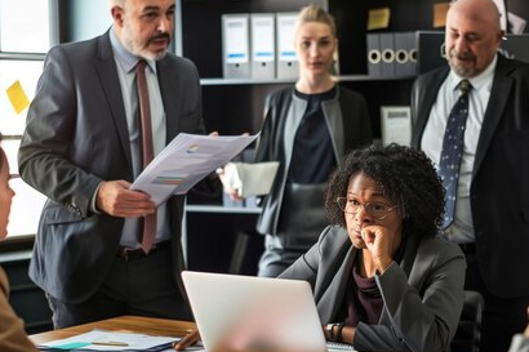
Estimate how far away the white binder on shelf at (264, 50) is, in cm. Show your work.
Edges: (263, 13), (262, 79)
Physical size ≈ 31.8 cm
Apparent size = √((263 - 262)² + (79 - 13)²) = 66 px
Focal length ≈ 1060 px
Depth = focal length × physical size / apparent size = 1060 × 31.8 / 66 = 510.7 cm
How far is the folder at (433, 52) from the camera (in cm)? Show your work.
Edges: (426, 31), (426, 73)
Physical size ≈ 18.3 cm
Apparent size = 73 - 31 = 42 px
Depth = focal length × physical size / apparent size = 1060 × 18.3 / 42 = 461.9 cm
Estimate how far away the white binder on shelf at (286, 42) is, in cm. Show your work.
Edges: (287, 12), (286, 80)
Physical size ≈ 32.2 cm
Apparent size = √((287 - 286)² + (80 - 12)²) = 68 px
Depth = focal length × physical size / apparent size = 1060 × 32.2 / 68 = 501.9 cm
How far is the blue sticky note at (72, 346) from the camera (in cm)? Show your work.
Edges: (50, 348), (90, 342)
Physical size ≈ 10.2 cm
Apparent size = √((90 - 50)² + (348 - 342)²) = 40 px
Depth = focal length × physical size / apparent size = 1060 × 10.2 / 40 = 270.3 cm
